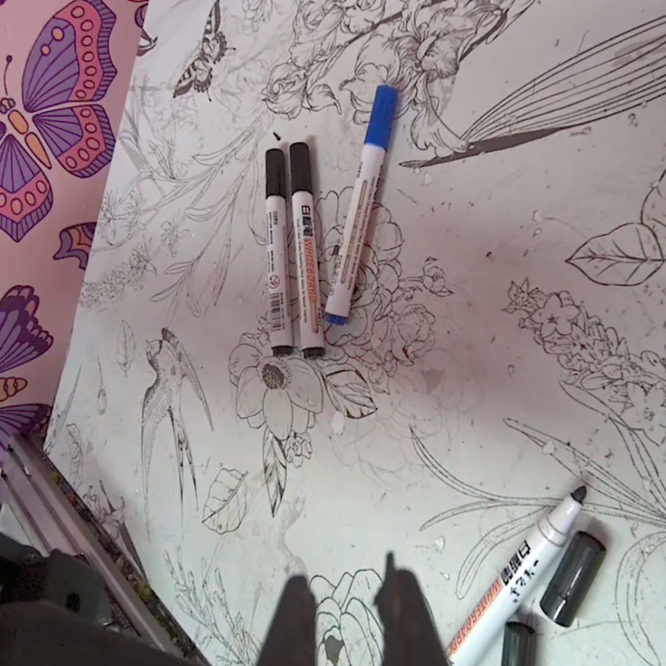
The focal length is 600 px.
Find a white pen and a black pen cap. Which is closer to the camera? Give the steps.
White pen: at (382, 118), depth ≈ 35.6 cm
Black pen cap: at (299, 147), depth ≈ 40.4 cm
Compare the depths: 35.6 < 40.4
Closer: white pen
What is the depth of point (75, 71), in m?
0.653
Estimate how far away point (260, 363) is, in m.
0.413
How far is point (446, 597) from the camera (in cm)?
29.2
